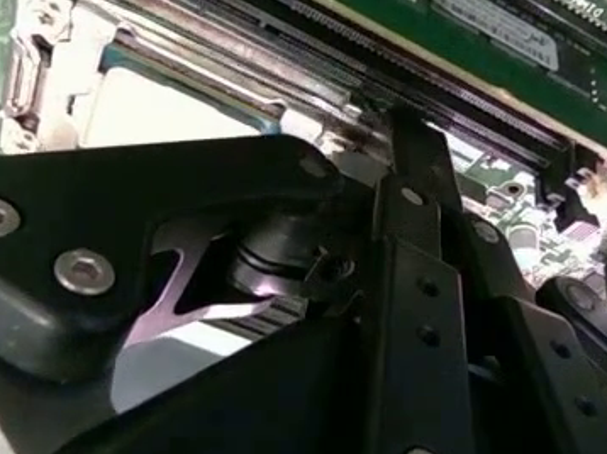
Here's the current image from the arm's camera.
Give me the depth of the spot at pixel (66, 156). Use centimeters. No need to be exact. 9 cm.
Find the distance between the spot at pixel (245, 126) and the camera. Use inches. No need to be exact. 6 in.
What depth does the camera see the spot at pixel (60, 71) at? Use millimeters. 156 mm.
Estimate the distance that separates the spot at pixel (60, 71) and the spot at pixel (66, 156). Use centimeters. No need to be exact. 7 cm.
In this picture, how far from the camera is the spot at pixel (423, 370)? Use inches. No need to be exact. 3 in.
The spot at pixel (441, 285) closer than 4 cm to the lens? No.
